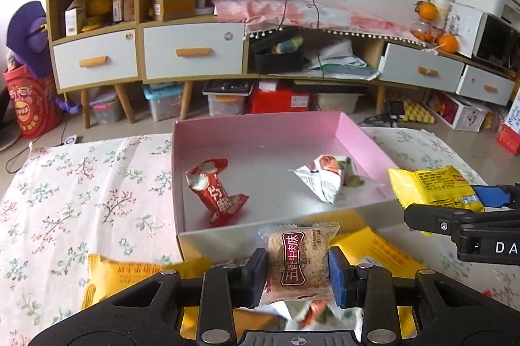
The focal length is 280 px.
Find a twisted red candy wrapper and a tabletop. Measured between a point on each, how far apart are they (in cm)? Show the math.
Twisted red candy wrapper: pixel (215, 194), depth ~ 26.4 cm
Tabletop: pixel (91, 189), depth ~ 29.0 cm
Difference in the image plane ~ 18.5 cm
Depth difference = 29.0 - 26.4 = 2.6 cm
Total distance = sqrt(difference in the image plane**2 + depth difference**2) = sqrt(18.5**2 + 2.6**2) = 18.7 cm
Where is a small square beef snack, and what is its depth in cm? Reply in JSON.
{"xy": [298, 262], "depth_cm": 13.5}
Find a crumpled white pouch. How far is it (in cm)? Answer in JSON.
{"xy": [326, 179], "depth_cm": 28.7}
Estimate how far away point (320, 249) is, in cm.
13.9
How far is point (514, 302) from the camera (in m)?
0.238
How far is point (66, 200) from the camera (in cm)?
26.7
